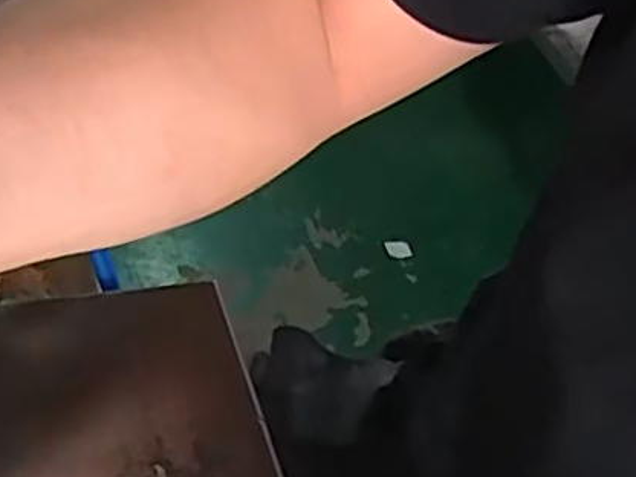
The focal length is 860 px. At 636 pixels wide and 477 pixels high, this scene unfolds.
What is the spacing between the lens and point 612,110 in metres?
0.277

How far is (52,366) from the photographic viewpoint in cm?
32.0

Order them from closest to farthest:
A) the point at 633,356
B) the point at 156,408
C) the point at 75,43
the point at 75,43, the point at 633,356, the point at 156,408

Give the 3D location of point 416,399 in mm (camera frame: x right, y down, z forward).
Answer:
(50, 85, 491)

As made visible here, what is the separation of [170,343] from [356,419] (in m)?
0.211

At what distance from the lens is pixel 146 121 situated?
0.251 metres

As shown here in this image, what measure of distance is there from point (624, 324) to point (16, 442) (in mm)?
200

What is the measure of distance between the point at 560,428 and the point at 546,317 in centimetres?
3.6

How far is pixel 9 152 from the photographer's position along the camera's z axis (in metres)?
0.211

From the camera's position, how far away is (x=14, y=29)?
0.757 feet

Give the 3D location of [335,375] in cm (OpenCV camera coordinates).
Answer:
(0.8, 8.2, 55.0)

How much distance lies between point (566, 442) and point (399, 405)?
0.675ft

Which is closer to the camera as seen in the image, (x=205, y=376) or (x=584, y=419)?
(x=584, y=419)

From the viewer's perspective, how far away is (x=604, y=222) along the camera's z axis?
275mm

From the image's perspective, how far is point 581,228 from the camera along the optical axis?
11.15 inches

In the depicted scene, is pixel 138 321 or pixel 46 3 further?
pixel 138 321

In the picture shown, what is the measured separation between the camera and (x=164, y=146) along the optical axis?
0.854 ft

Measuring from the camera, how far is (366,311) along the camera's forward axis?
1.408 m

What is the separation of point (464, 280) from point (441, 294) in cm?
5.0

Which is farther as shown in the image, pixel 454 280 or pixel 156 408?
pixel 454 280

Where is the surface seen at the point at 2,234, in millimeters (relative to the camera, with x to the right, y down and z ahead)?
(-85, -1, 223)

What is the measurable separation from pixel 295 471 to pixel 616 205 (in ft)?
0.945

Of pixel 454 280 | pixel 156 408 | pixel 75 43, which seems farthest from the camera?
pixel 454 280
